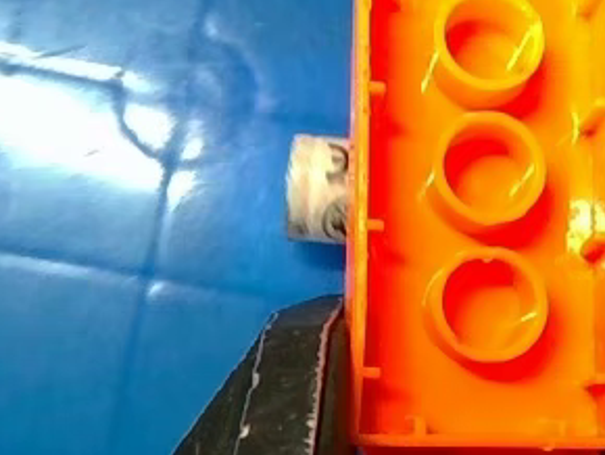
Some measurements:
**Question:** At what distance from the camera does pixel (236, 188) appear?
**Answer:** Approx. 11.1 cm

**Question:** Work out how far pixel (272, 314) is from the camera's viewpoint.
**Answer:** Approx. 10.5 cm

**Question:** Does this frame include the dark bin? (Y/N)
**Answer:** N

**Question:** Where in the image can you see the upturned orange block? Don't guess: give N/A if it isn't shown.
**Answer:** (489, 230)

